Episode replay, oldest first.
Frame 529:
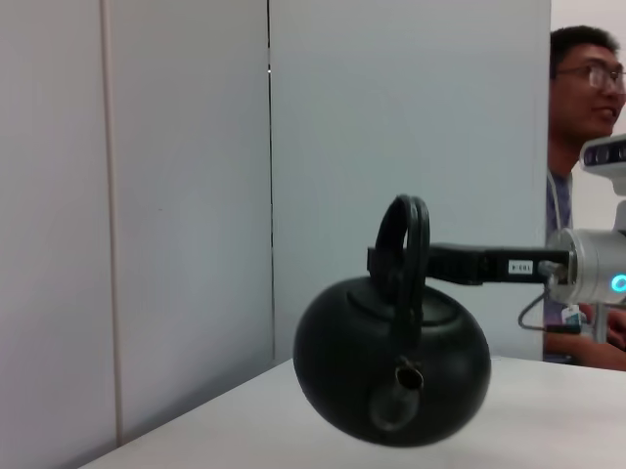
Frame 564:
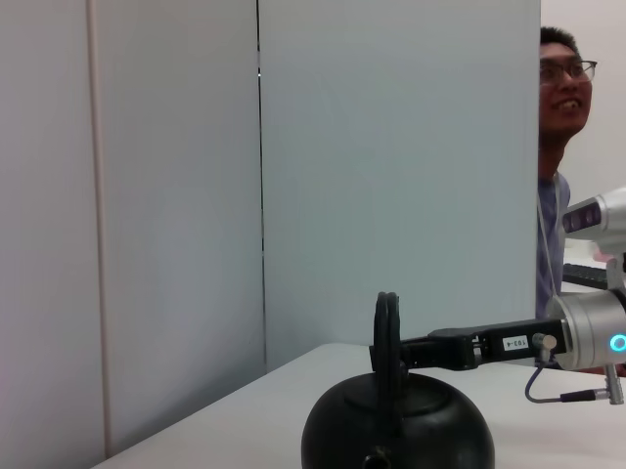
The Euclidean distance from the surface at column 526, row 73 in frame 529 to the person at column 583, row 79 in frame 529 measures 25 centimeters.
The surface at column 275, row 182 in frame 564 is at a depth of 89 centimeters.
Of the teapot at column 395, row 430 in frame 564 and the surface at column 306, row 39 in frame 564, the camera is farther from the surface at column 306, row 39 in frame 564.
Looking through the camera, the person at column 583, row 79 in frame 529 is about 95 centimeters away.
